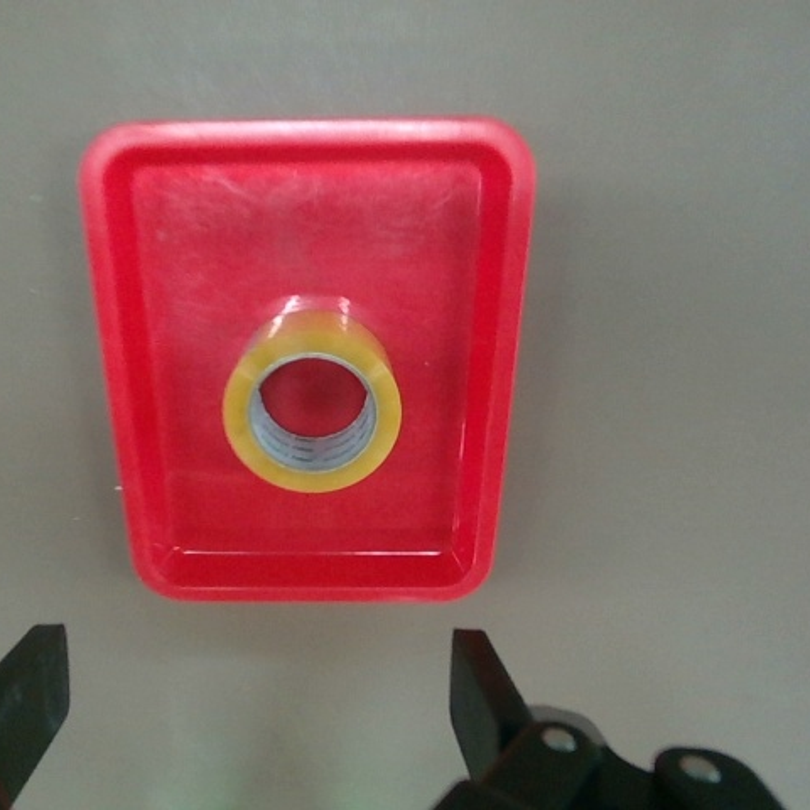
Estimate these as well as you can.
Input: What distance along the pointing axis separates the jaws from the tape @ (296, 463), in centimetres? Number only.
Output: 27.0
